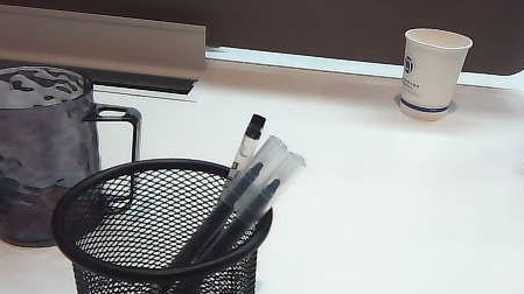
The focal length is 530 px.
Q1. Quick question, how long is the paper cup? Reply in plain English.
A1. The longest visible dimension of the paper cup is 0.103 m.

Q2. Taking depth into account, what's the distance between the paper cup located at [435, 53] and the mug located at [30, 117]? Reply in plain English.
A2. The distance of the paper cup located at [435, 53] from the mug located at [30, 117] is about 0.398 m.

Q3. How wide do my fingers need to spread to hold the paper cup? Reply in plain English.
A3. The real-world width of the paper cup is close to 0.058 m.

Q4. the mug located at [30, 117] or the paper cup nearer to camera
Reply in plain English.
A4. In this photo, of the mug located at [30, 117] and the paper cup, the one closer to the camera is the mug.

